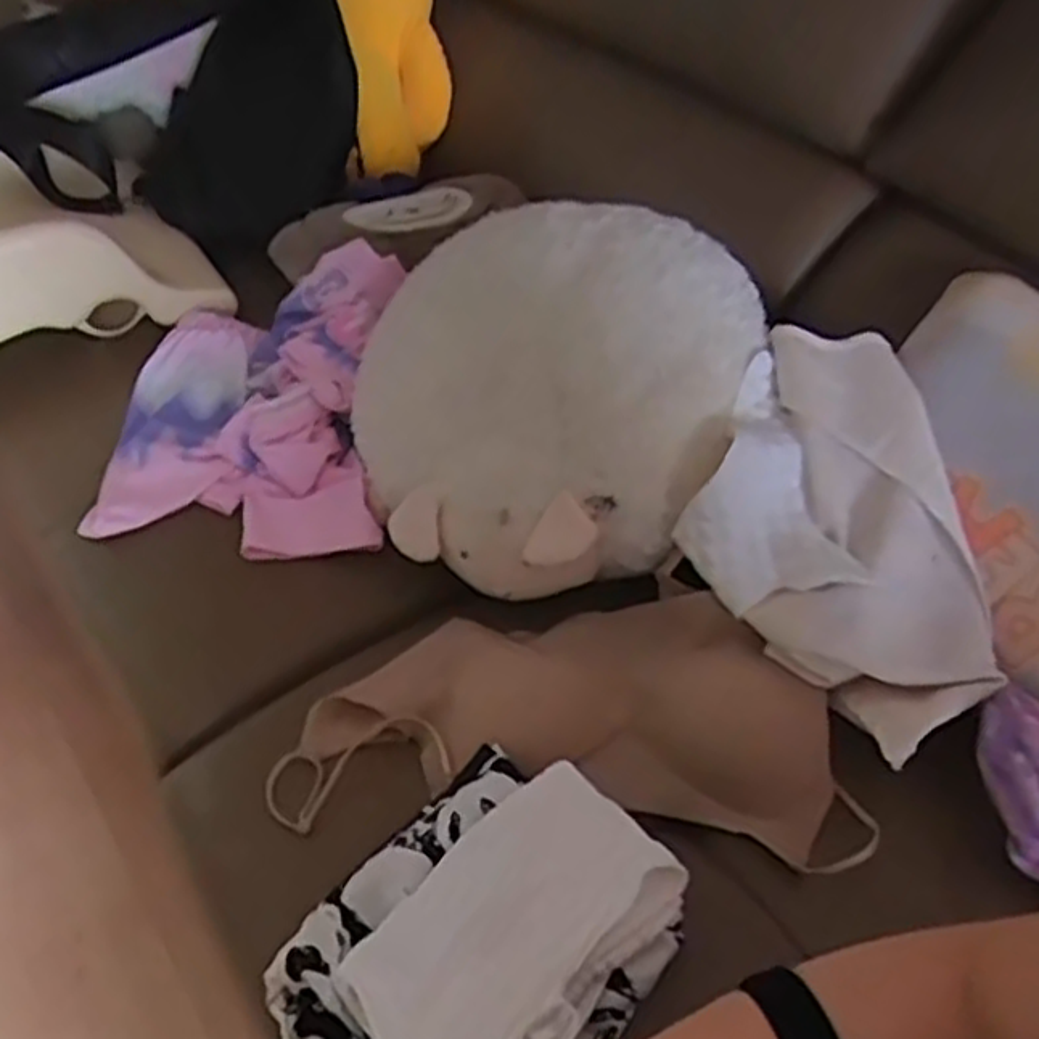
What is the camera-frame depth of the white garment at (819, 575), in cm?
71.3
